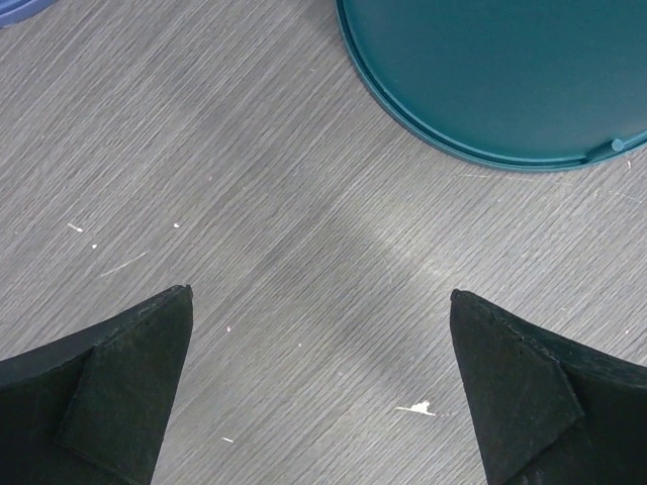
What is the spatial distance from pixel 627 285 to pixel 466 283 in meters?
0.09

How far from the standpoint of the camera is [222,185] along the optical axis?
0.27 m

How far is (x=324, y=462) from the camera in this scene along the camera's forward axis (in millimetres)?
267

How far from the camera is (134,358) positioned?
106 millimetres

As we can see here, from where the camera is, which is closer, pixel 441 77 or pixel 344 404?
pixel 441 77

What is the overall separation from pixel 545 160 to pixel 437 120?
0.221 ft

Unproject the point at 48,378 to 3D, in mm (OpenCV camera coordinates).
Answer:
(-47, 23, 74)

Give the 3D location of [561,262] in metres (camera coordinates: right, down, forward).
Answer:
(0.142, 0.012, 0.257)

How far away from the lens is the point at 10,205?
0.28m

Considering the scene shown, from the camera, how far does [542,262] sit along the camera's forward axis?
258 mm

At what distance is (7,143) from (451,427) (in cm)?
33.4

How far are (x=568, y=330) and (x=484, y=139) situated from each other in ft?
0.41

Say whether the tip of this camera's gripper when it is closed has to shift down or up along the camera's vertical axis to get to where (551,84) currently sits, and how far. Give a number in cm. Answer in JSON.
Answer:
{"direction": "up", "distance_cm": 8.0}

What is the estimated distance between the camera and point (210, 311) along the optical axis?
27.3 centimetres

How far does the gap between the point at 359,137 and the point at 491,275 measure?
4.53 inches

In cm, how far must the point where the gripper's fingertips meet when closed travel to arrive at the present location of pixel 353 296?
12.0

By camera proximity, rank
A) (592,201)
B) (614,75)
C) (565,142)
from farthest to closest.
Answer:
1. (592,201)
2. (565,142)
3. (614,75)

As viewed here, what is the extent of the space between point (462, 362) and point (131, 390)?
0.311ft

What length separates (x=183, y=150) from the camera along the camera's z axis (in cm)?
27.5

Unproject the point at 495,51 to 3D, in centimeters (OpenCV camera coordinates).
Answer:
(6.5, -7.2, 16.3)

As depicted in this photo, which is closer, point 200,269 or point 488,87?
point 488,87

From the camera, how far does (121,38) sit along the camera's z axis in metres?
0.28

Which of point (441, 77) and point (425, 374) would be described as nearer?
point (441, 77)

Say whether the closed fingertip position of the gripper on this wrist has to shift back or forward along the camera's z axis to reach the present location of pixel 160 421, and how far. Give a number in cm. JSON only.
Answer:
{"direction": "back", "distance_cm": 2.8}

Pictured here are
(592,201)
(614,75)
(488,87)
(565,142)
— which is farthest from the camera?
(592,201)

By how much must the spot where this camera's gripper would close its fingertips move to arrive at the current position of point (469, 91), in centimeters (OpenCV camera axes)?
(6.8, -8.8, 5.0)

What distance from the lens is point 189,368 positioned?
0.27 meters
